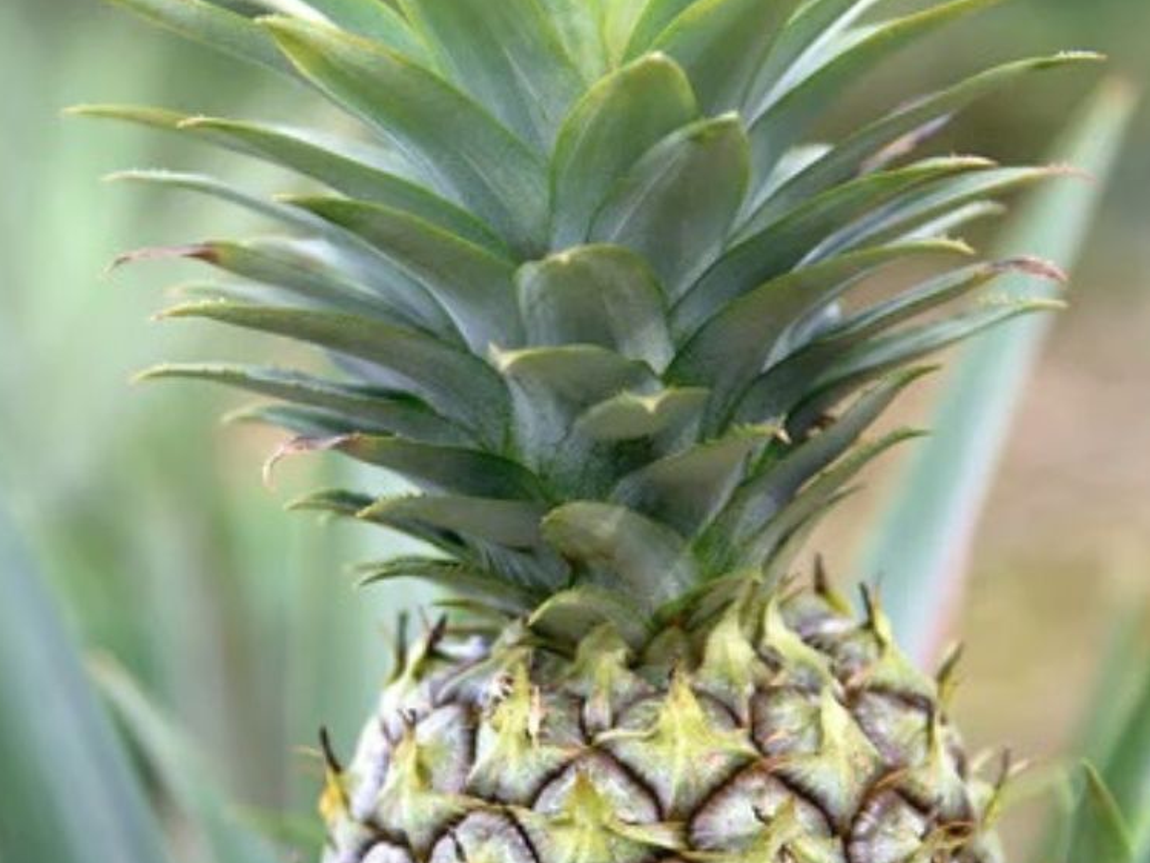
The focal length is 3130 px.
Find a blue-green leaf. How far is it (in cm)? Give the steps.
Position in the image: (983, 406)
Opposite edges: (894, 624), (1112, 86)
Size in the image = √((1112 - 894)² + (624 - 86)²) = 580 px
Actual size ≈ 12.5 cm
Depth = focal length · actual size / size in the image = 3130 · 12.5 / 580 = 67.5 cm
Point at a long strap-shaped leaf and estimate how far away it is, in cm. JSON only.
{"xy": [28, 708], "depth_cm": 61.8}
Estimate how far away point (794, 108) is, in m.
0.52
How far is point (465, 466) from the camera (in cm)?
52.9
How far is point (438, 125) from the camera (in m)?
0.51
